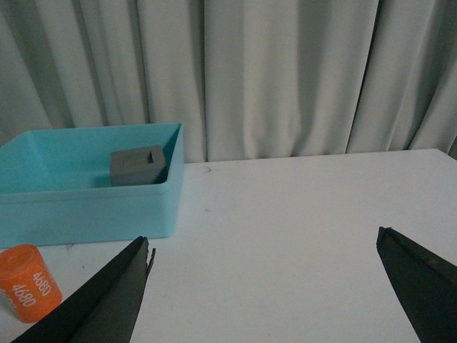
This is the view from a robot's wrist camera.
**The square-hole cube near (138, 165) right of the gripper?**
no

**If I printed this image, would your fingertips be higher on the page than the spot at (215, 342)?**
Yes.

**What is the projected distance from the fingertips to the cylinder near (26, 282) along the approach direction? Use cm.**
I'd say 12 centimetres.

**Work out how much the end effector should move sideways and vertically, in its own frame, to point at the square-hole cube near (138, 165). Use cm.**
The in-plane displacement from the gripper axis to the square-hole cube near (138, 165) amounts to 16 centimetres to the left and 15 centimetres down.

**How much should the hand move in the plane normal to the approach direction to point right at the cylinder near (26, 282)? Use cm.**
The in-plane displacement from the gripper axis to the cylinder near (26, 282) amounts to 22 centimetres to the left and 18 centimetres down.

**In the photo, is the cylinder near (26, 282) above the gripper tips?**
No.

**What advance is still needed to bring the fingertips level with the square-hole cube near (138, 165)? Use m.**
Roughly 0.34 metres.

